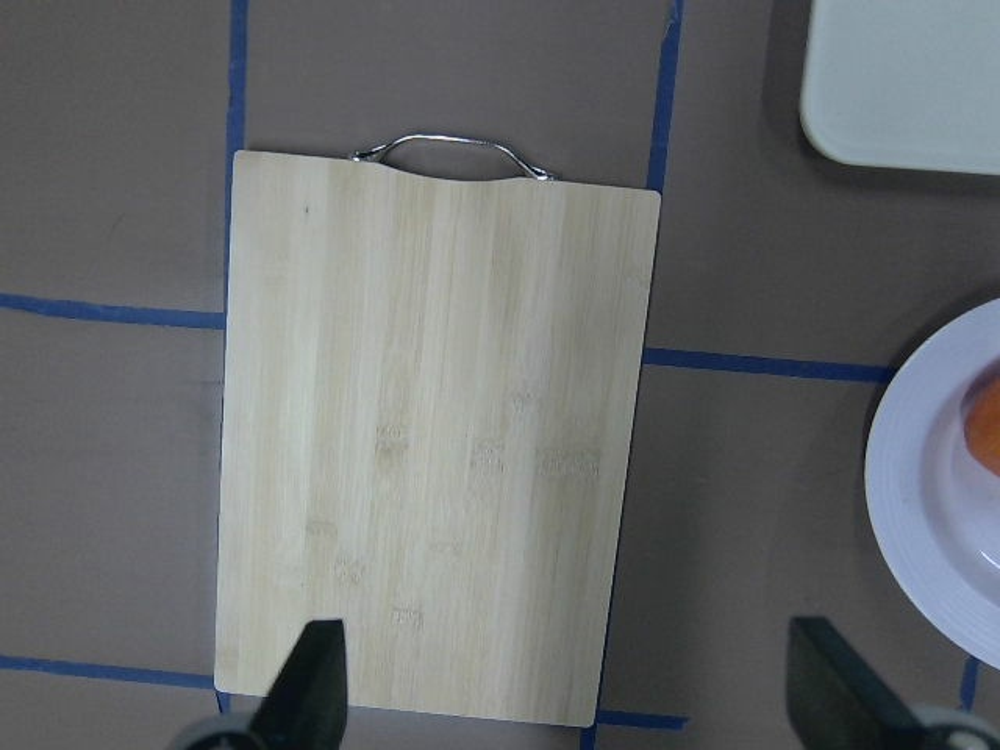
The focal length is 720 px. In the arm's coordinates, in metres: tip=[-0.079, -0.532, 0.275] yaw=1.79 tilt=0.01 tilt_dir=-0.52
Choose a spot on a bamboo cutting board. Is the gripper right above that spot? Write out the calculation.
Bamboo cutting board: at (435, 335)
Spot straight below the gripper: (531, 418)
Error right in the picture ≈ -0.056 m
Error up in the picture ≈ 0.051 m
Picture right, in the arm's axes = (cos(yaw), sin(yaw)) = (cos(1.79), sin(1.79)) = (-0.217, 0.976)
Picture up, in the arm's axes = (-sin(yaw), cos(yaw)) = (-0.976, -0.217)
Move = error right × picture right + error up × picture up = -0.056 × (-0.217, 0.976) + 0.051 × (-0.976, -0.217) = (-0.038, -0.066) m
Target = tip + move = (-0.079, -0.532) + (-0.038, -0.066) = (-0.117, -0.598) m
Distance to move = √((-0.038)² + (-0.066)²) = 0.076 m
Lined up (within 0.02 m)? 0.076 ≥ 0.02, so no
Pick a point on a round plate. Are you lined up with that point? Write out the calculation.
Round plate: at (932, 496)
Spot straight below the gripper: (531, 418)
Error right in the picture ≈ 0.234 m
Error up in the picture ≈ -0.048 m
Picture right, in the arm's axes = (cos(yaw), sin(yaw)) = (cos(1.79), sin(1.79)) = (-0.217, 0.976)
Picture up, in the arm's axes = (-sin(yaw), cos(yaw)) = (-0.976, -0.217)
Move = error right × picture right + error up × picture up = 0.234 × (-0.217, 0.976) + (-0.048) × (-0.976, -0.217) = (-0.004, 0.239) m
Target = tip + move = (-0.079, -0.532) + (-0.004, 0.239) = (-0.083, -0.293) m
Distance to move = √((-0.004)² + 0.239²) = 0.239 m
Lined up (within 0.02 m)? 0.239 ≥ 0.02, so no
